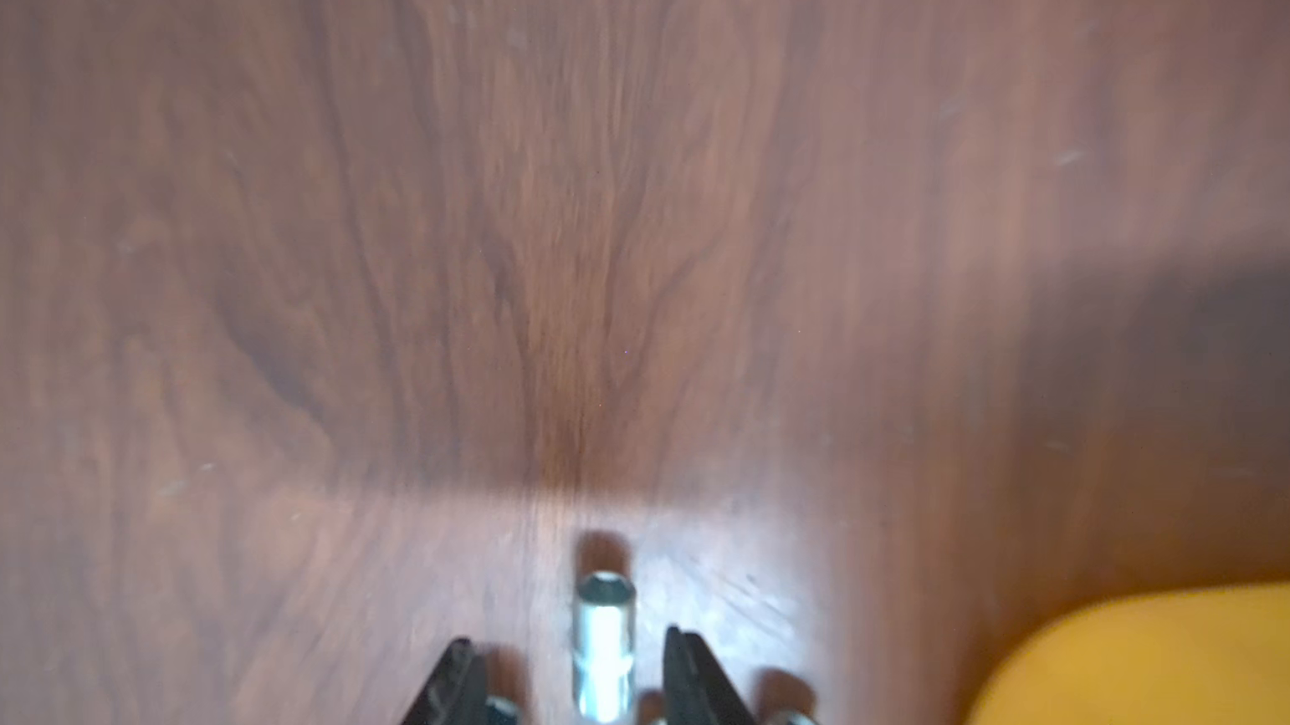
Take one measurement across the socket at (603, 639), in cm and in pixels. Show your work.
Real size ≈ 3.5 cm
Endpoints: (600, 723), (606, 571)
Size in the image = √((606 - 600)² + (723 - 571)²) = 152 px
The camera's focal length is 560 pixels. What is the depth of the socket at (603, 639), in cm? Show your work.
Distance from the camera = focal length × real size / size in the image = 560 × 3.5 / 152 = 12.9 cm
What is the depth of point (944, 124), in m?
0.114
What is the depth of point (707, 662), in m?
0.083
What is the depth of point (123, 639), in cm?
14.0
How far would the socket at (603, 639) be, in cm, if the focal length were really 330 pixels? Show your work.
Distance from the camera = focal length × real size / size in the image = 330 × 3.5 / 152 = 7.6 cm
